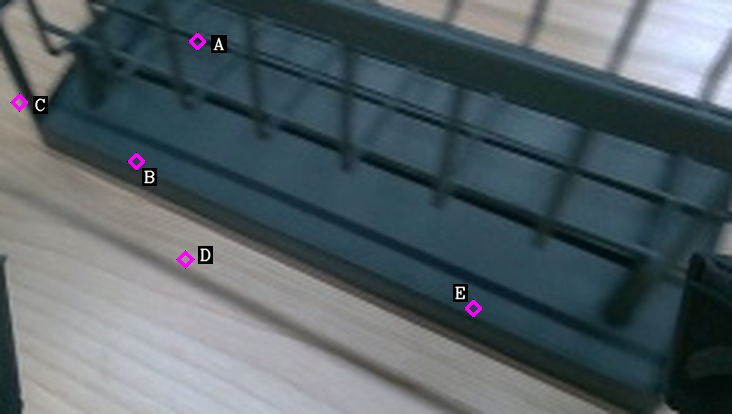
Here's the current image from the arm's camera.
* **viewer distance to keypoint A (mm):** 249
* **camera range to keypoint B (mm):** 227
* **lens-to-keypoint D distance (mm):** 219
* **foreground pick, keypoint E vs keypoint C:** keypoint E
